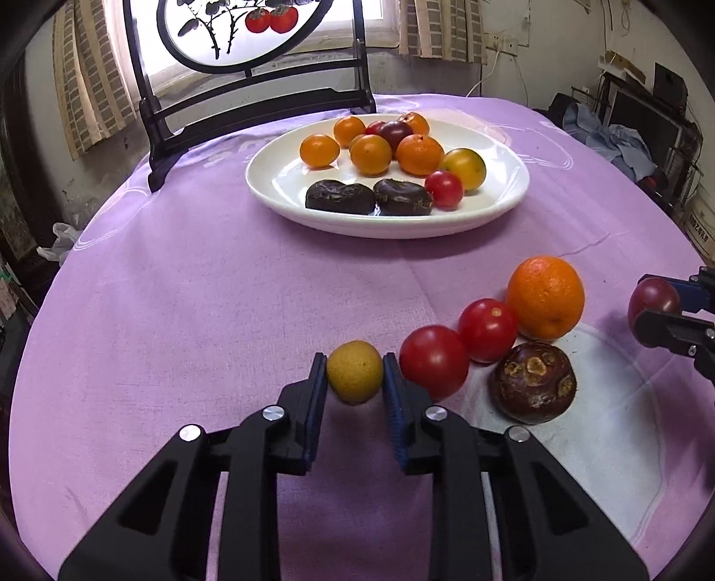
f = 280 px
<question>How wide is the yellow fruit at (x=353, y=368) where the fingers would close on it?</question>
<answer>2.3 cm</answer>
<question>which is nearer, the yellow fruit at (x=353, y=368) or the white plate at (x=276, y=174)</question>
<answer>the yellow fruit</answer>
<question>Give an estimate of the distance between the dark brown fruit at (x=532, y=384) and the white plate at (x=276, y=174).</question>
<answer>25.9 cm</answer>
